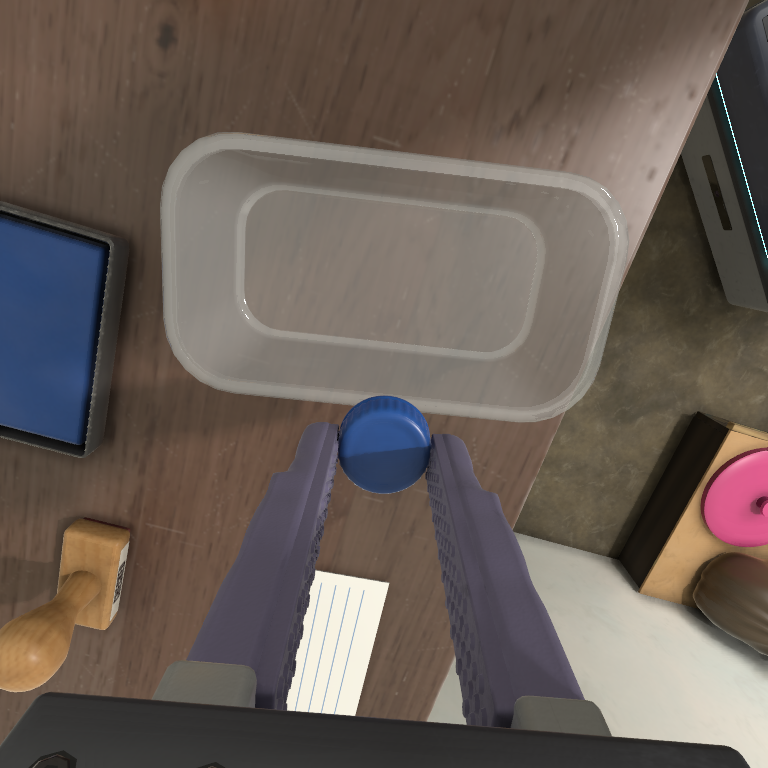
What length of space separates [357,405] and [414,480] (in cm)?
3.1

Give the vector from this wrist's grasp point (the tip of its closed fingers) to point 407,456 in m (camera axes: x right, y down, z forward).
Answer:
(0.008, 0.001, -0.010)

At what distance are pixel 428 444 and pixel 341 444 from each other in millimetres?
28

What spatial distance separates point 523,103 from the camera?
0.21 meters

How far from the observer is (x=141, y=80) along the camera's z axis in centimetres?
20.5

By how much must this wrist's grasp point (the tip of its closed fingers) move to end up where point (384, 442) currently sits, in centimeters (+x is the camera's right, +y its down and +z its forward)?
(0.0, -0.4, -1.2)

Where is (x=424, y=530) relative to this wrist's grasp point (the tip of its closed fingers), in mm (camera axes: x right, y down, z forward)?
(23, 60, 106)

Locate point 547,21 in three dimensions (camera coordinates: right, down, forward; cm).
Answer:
(6.7, -14.9, 19.8)

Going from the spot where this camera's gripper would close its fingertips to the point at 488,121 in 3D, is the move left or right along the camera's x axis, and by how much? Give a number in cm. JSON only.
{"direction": "right", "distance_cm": 4.6}

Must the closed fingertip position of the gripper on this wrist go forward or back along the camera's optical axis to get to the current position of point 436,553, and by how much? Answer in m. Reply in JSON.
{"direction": "forward", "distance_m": 0.110}

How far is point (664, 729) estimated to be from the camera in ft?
2.47

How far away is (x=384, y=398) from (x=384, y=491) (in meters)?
0.03

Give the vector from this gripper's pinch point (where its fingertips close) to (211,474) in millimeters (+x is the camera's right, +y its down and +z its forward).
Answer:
(-93, 26, 95)

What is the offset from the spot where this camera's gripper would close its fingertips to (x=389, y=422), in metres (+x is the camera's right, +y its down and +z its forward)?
(0.002, -0.011, -0.014)

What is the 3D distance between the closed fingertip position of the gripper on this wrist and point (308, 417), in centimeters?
9.4

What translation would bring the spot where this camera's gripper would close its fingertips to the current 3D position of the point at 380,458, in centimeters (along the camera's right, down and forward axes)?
(-0.1, 0.1, -1.0)

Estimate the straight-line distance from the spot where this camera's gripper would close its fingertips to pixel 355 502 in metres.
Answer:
0.11

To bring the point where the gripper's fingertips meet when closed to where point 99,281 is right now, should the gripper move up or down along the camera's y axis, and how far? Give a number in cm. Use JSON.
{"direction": "up", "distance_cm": 6.9}

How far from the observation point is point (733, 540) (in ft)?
3.36

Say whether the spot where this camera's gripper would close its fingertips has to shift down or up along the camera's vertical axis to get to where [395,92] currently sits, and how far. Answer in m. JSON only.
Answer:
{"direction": "up", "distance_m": 0.147}
